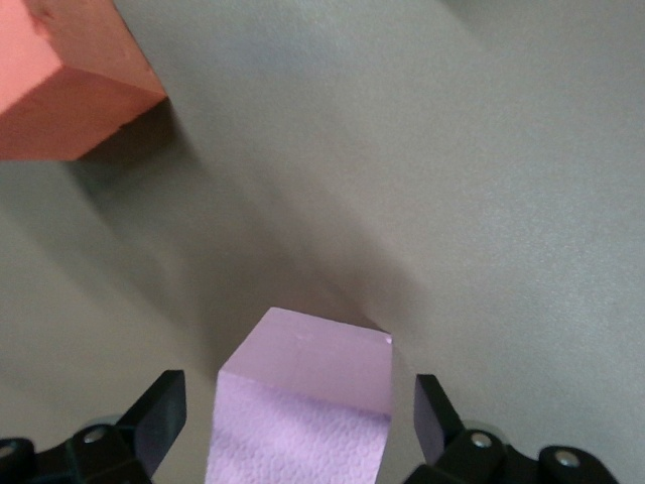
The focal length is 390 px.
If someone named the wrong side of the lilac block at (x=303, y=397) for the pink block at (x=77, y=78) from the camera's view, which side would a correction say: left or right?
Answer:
left
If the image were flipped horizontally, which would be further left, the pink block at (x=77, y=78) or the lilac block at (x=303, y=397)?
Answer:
the lilac block
